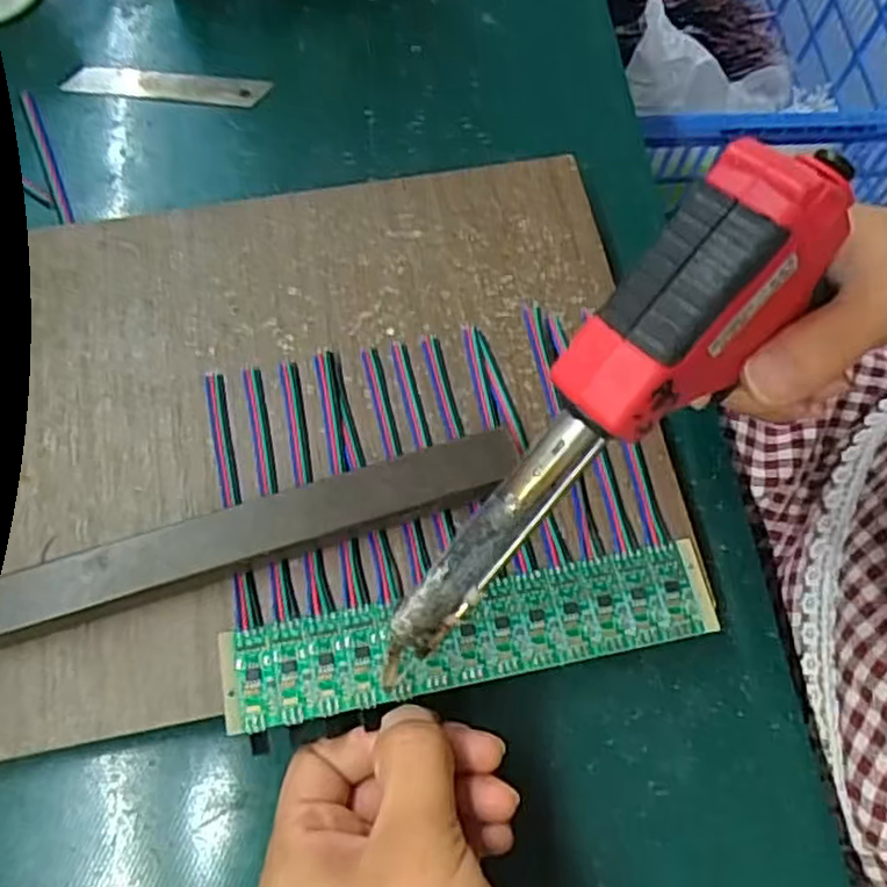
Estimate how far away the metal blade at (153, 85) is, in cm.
39.6
